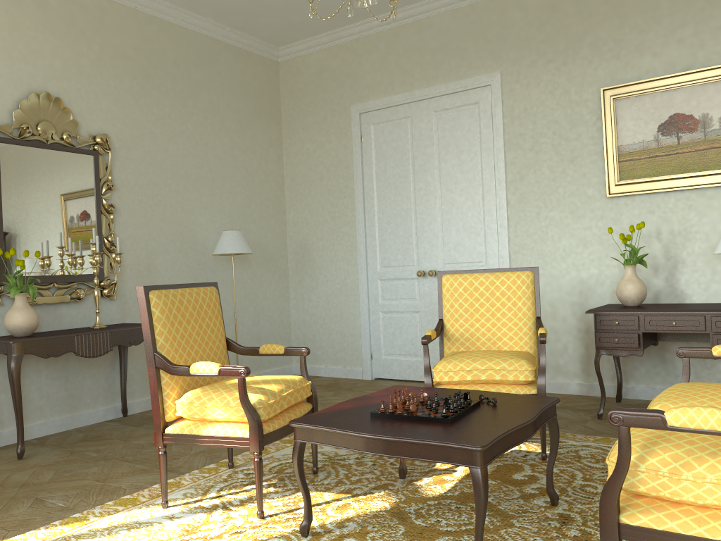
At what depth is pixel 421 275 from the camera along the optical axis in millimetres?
5929

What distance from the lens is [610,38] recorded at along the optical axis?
5001 mm

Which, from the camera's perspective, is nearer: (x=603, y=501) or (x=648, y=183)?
(x=603, y=501)

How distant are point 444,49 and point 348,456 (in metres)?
3.89

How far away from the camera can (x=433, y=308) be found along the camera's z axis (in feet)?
19.6

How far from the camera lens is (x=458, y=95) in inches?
227

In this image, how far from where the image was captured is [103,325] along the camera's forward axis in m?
4.74

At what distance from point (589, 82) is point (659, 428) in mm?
4120

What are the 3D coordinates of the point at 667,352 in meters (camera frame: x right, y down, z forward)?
(2.37, 0.63, 4.82)

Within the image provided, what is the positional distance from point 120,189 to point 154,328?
8.60ft

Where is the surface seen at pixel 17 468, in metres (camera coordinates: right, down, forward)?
(-2.11, 1.21, 3.84)

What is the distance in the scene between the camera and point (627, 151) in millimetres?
4937

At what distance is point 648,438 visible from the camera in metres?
1.86

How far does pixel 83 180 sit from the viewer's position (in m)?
4.93

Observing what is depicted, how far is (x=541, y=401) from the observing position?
2.77 metres

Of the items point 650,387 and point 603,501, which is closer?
point 603,501

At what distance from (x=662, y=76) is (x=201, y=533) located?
4.45 m

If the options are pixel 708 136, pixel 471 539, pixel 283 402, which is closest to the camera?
pixel 471 539

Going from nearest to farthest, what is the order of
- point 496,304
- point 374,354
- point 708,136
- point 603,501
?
point 603,501
point 496,304
point 708,136
point 374,354

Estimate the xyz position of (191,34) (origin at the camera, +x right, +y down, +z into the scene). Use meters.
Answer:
(-1.62, -2.25, 5.96)

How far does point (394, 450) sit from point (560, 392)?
3.37 m

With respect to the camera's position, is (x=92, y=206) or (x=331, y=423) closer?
(x=331, y=423)

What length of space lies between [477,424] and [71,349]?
307cm
